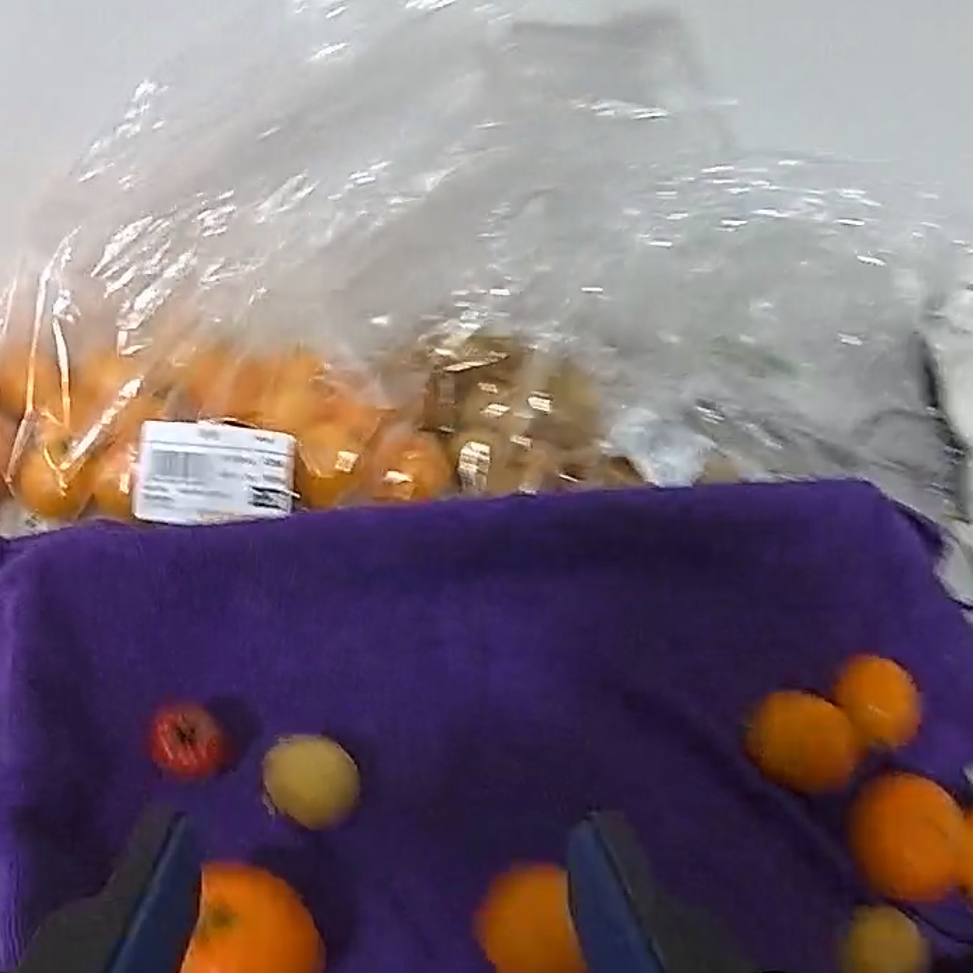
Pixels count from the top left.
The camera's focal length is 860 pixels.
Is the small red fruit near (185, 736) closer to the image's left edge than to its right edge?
yes
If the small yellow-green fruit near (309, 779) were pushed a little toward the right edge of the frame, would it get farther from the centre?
no
